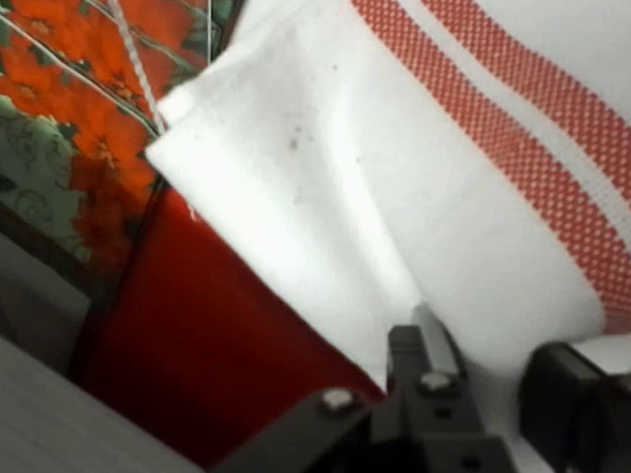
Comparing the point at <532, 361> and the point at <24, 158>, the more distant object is the point at <24, 158>.
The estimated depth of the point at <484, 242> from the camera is 15.7cm.
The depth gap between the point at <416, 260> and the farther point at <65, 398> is 3.4cm.
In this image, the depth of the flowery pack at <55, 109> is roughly 31.5cm.
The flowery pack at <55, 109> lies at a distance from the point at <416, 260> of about 21.8cm.
